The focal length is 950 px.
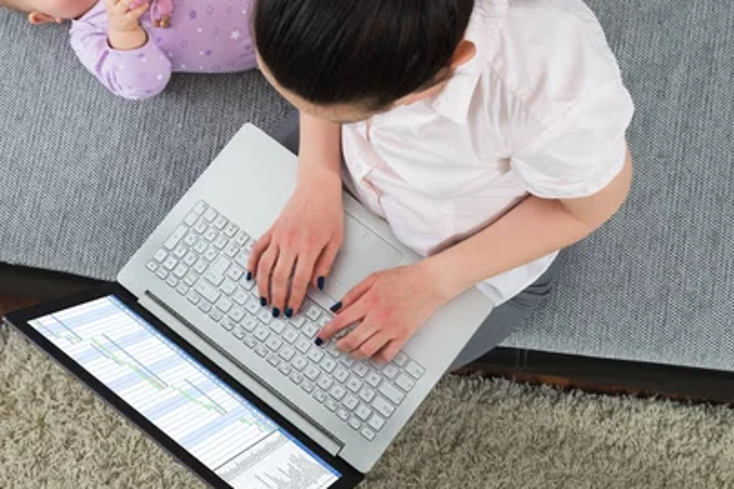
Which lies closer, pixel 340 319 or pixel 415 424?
pixel 340 319

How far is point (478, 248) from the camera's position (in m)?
1.14

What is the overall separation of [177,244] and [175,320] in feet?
0.33

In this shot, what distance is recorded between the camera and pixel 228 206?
4.13 ft

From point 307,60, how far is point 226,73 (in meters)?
0.67

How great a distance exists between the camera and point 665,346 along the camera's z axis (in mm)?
1347

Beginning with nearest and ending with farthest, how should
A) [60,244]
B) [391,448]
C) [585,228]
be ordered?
1. [585,228]
2. [60,244]
3. [391,448]

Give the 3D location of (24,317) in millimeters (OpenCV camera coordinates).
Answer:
(-375, 80, 1034)

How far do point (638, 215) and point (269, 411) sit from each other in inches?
23.4

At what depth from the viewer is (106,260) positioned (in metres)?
1.34

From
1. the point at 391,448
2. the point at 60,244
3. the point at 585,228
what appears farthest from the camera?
the point at 391,448

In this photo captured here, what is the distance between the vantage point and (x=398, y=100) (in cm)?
82

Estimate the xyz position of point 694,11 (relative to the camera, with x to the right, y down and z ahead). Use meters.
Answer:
(0.48, -0.34, 1.40)

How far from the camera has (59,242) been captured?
4.37 feet

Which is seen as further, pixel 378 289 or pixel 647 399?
pixel 647 399

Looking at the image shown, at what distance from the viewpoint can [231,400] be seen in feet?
3.72

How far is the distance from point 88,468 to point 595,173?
1113 mm

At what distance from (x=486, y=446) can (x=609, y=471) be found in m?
0.22

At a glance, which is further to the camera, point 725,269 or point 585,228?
point 725,269

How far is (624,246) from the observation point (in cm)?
135

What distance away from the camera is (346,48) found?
29.2 inches

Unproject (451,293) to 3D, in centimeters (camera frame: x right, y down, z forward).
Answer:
(10, 6, 117)

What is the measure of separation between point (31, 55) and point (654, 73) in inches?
35.8
